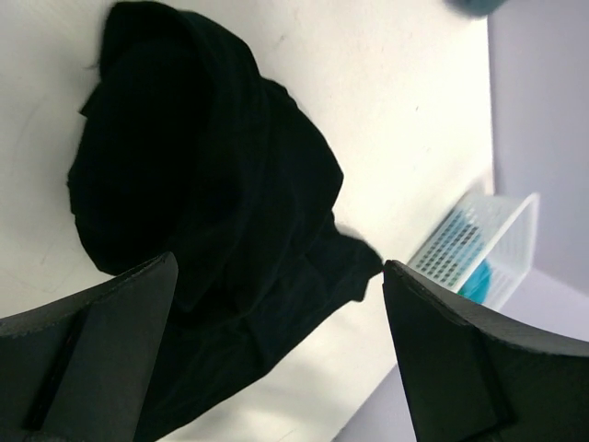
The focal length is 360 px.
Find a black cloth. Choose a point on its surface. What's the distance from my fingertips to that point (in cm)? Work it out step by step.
Where the fingertips would meet: pixel (278, 266), depth ≈ 14.9 cm
Black cloth: pixel (202, 203), depth ≈ 22.7 cm
Ahead = object depth - fingertip depth = 22.7 - 14.9 = 7.8 cm
Right of the fingertips ≈ -5.1 cm
Down from the fingertips ≈ -3.0 cm
Distance = √(ahead² + right² + down²) = √(7.8² + (-5.1)² + (-3.0)²) = 9.8 cm
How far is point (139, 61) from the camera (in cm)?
20.0
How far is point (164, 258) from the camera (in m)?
0.139
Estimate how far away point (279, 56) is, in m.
0.302
